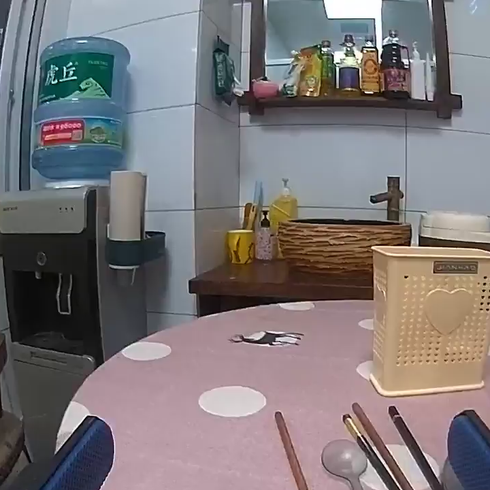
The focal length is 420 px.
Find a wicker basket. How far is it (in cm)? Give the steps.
Position in the image: (314, 244)
Edges: (344, 274), (345, 220)
Size in the image = √((345 − 344)² + (274 − 220)²) = 54 px
True size ≈ 13.7 cm
Depth = focal length × true size / size in the image = 420 × 13.7 / 54 = 106.6 cm
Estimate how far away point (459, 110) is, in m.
1.267
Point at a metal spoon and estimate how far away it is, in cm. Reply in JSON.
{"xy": [341, 456], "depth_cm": 30.7}
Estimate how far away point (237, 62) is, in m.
1.336
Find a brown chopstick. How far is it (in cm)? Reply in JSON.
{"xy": [284, 435], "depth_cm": 36.0}
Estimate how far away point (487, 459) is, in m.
0.082
